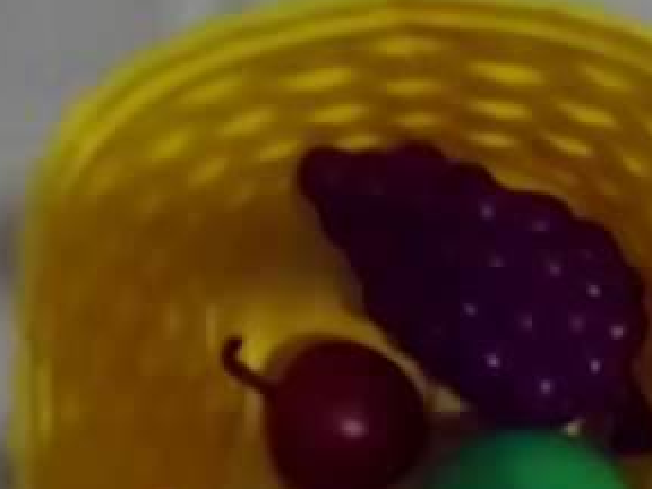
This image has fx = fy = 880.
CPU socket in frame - NO
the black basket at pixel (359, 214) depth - black basket not visible
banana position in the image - not in view
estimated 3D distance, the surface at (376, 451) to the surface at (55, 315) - 10.6 cm
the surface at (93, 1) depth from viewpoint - 35.3 cm
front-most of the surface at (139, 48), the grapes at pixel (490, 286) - the grapes at pixel (490, 286)
